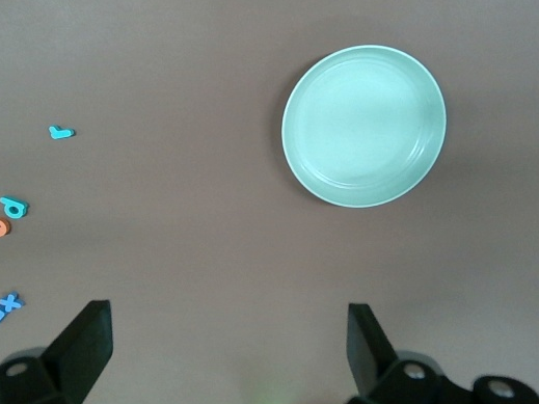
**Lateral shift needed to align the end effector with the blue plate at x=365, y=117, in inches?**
right by 5.7 in

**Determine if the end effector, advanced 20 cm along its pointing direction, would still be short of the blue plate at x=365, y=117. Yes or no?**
yes

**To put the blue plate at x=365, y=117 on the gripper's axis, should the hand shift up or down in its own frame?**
up

